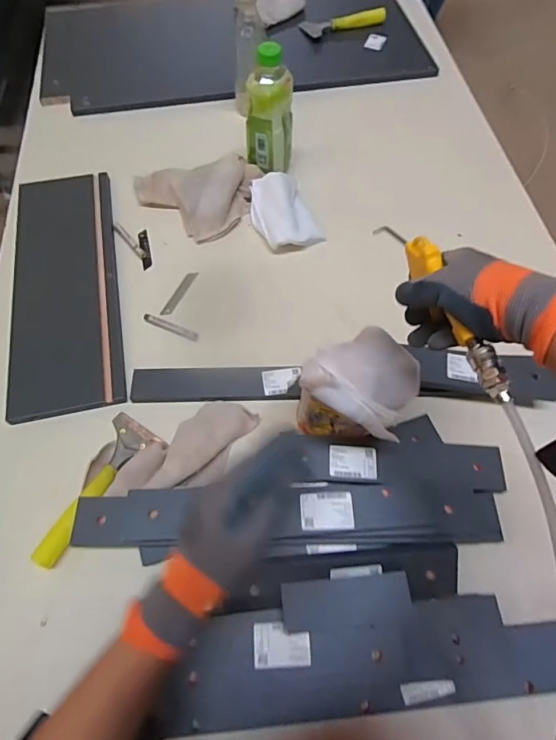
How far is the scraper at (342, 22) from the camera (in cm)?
111.4
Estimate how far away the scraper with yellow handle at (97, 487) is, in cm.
59.1
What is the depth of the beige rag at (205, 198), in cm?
84.6
